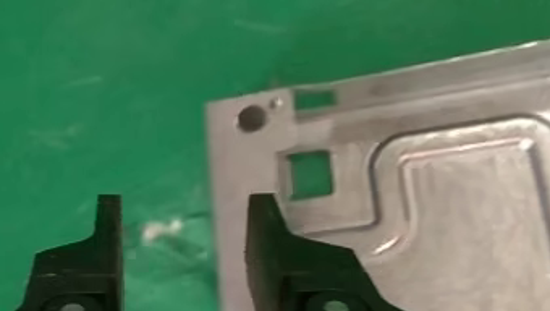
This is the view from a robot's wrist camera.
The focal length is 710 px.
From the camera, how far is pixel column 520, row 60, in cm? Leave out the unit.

20.3

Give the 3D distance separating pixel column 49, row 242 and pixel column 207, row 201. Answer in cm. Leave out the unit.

5.3

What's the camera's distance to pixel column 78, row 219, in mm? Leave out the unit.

217

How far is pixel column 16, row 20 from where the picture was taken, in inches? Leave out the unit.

9.8

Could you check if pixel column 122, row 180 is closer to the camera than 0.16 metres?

No

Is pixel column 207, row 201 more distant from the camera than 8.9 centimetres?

Yes

